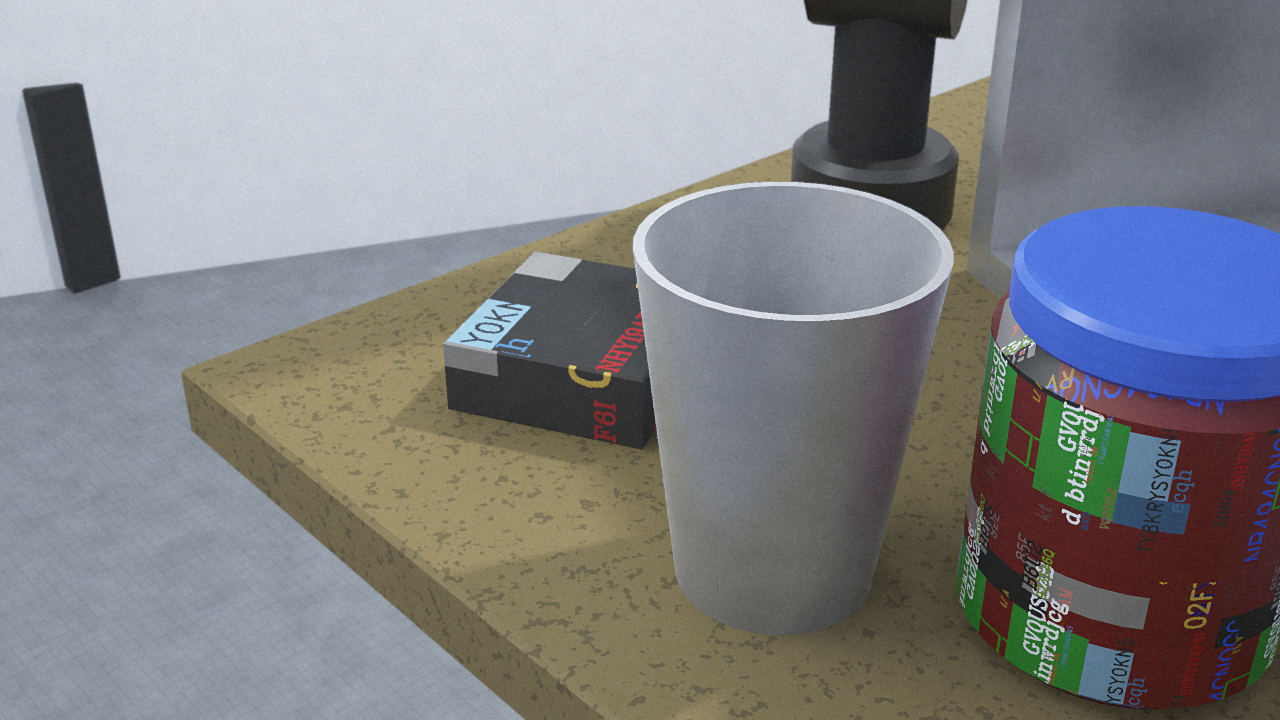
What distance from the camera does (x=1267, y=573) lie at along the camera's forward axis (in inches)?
14.43

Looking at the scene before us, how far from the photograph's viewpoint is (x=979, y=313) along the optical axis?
1.908ft

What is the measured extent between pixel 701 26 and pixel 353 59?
66.4 cm

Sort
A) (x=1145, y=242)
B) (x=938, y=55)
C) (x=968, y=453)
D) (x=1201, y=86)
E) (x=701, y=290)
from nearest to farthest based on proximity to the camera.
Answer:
(x=1145, y=242)
(x=701, y=290)
(x=968, y=453)
(x=1201, y=86)
(x=938, y=55)

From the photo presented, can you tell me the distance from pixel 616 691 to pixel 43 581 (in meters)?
1.72

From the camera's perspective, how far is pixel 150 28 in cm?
248.1

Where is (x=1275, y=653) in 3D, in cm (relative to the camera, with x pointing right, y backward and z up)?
(17.3, -40.0, -8.0)

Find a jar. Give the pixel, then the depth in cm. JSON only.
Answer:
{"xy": [1131, 459], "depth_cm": 34.8}

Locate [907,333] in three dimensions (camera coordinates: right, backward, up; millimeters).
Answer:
(66, -365, 7)

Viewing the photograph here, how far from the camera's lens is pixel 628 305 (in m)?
0.53

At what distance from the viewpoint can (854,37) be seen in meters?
0.60

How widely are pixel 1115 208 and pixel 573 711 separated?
0.20m

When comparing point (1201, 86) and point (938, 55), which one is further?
point (938, 55)

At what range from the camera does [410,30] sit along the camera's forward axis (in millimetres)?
2629

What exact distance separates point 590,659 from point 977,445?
121 millimetres

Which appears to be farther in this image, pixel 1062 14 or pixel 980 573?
pixel 1062 14

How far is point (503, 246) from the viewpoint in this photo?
2.80 metres

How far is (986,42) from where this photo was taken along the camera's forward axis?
3.04 m
